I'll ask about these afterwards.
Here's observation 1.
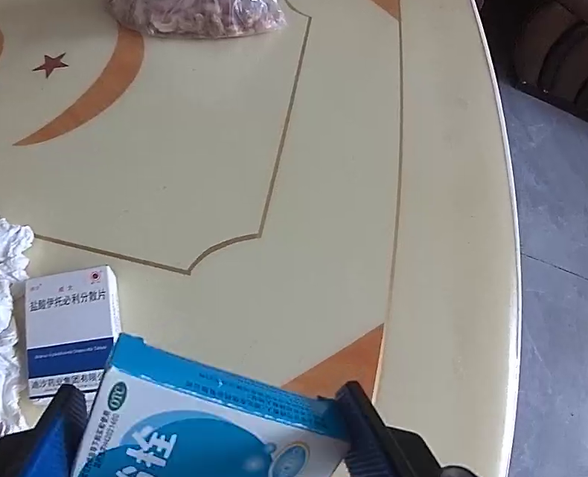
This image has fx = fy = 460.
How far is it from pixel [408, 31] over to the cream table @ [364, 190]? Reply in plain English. That's roughly 9.5 inches.
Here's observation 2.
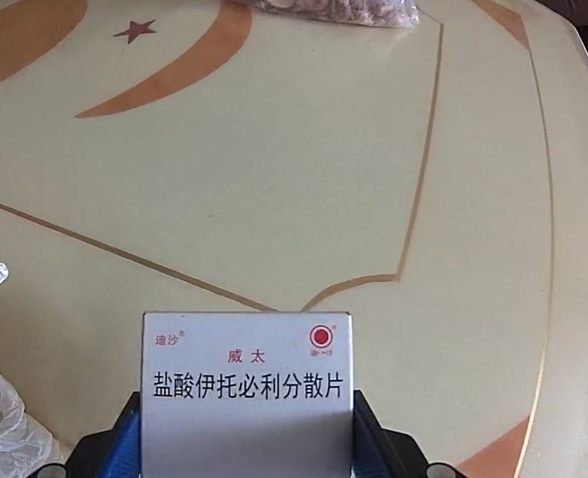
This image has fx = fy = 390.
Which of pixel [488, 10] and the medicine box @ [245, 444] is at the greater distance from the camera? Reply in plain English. The farther one is pixel [488, 10].
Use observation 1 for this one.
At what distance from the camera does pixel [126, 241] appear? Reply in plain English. Its depth is about 12.3 inches.
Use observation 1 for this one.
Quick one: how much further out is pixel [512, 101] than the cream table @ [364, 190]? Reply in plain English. 31.0 inches.
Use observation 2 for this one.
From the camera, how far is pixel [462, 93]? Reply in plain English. It's about 10.7 inches away.
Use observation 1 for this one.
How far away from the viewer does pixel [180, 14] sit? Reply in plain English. Approximately 16.0 inches.
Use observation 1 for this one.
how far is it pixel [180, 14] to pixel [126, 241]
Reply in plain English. It comes to 9.7 inches.
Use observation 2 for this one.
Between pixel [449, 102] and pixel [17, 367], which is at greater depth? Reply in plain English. Pixel [449, 102] is further away.
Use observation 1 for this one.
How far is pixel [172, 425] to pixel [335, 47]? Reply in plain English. It comes to 16.8 inches.
